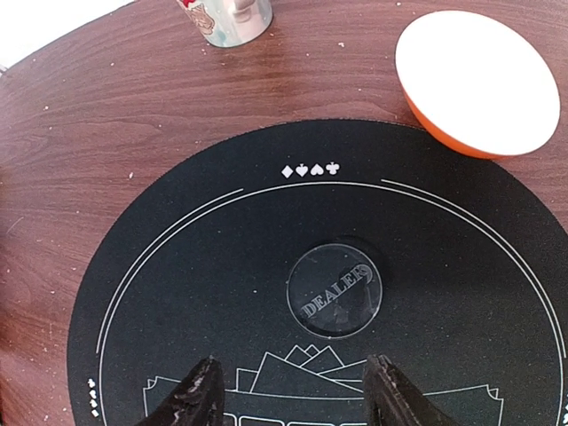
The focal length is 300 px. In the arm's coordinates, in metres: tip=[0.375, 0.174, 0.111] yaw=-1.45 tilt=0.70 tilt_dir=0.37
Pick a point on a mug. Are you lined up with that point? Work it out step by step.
Mug: at (227, 22)
Spot straight below the gripper: (322, 334)
Offset right in the image: about -0.065 m
Offset up in the image: about 0.250 m
Image right, in the arm's axes = (cos(yaw), sin(yaw)) = (cos(-1.45), sin(-1.45)) = (0.121, -0.993)
Image up, in the arm's axes = (-sin(yaw), cos(yaw)) = (0.993, 0.121)
Move = offset right * image right + offset up * image up = -0.065 * (0.121, -0.993) + 0.250 * (0.993, 0.121) = (0.240, 0.095) m
Target = tip + move = (0.375, 0.174) + (0.240, 0.095) = (0.615, 0.269) m
Distance to move = sqrt(0.240^2 + 0.095^2) = 0.258 m
Lined up (within 0.02 m)? 0.258 >= 0.02, so no
